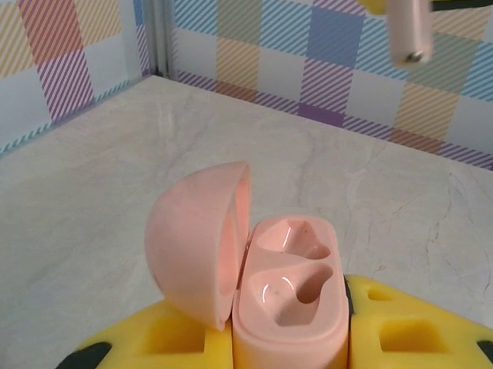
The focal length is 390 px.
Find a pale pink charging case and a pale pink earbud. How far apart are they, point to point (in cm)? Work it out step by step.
Pale pink charging case: pixel (288, 296), depth ~ 7.2 cm
Pale pink earbud: pixel (407, 1), depth ~ 5.5 cm
Offset across the image ~ 5.1 cm
Depth offset = 7.2 - 5.5 = 1.7 cm
Distance = sqrt(offset across the image**2 + depth offset**2) = sqrt(5.1**2 + 1.7**2) = 5.4 cm
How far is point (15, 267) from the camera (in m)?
0.364
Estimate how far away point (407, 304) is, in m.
0.071
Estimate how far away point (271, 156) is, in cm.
55.8
